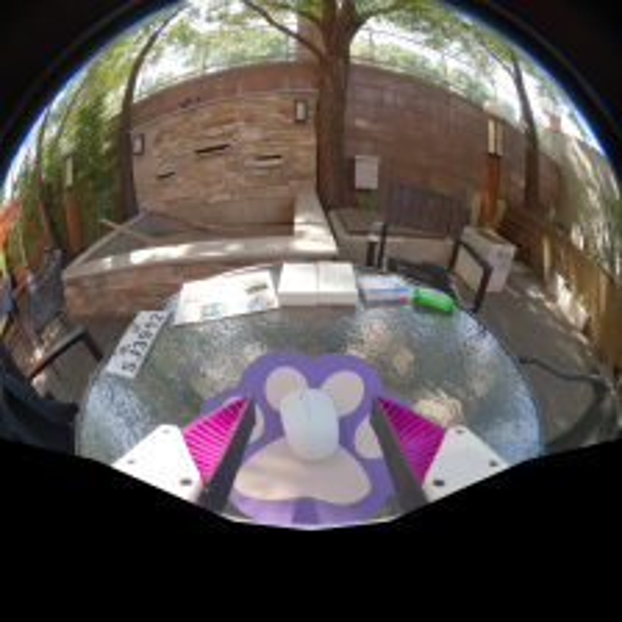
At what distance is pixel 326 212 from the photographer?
111.82 inches

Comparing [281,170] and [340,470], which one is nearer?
[340,470]

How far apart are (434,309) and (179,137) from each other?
3.401m

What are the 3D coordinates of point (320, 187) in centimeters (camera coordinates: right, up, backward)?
(11.5, 150.5, -271.4)

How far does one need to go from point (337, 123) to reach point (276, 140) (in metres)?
0.754

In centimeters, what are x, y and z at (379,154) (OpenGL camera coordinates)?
(90.9, 209.7, -268.0)

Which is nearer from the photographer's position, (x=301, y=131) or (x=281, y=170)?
(x=301, y=131)

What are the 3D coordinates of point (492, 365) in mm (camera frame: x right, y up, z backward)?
(324, -98, -334)

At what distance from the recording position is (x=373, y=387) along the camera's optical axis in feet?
1.035

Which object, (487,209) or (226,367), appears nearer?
(226,367)

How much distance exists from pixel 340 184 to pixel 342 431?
3006mm

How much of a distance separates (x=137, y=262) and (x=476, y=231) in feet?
9.193

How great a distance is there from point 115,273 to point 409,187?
2025 millimetres

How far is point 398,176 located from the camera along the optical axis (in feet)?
9.405

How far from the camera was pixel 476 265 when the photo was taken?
1.859 metres

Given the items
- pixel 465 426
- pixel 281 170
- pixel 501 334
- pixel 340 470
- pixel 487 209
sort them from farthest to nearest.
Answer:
pixel 281 170 → pixel 487 209 → pixel 501 334 → pixel 465 426 → pixel 340 470

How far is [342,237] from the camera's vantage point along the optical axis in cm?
211.5

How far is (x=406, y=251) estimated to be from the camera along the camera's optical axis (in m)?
2.197

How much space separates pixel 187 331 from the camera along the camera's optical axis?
401 millimetres

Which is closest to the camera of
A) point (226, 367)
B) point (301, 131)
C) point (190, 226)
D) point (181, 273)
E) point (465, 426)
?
point (465, 426)

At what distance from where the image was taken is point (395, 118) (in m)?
2.334

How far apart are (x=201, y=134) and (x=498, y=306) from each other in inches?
149.76

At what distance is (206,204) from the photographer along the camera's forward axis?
278.0 centimetres
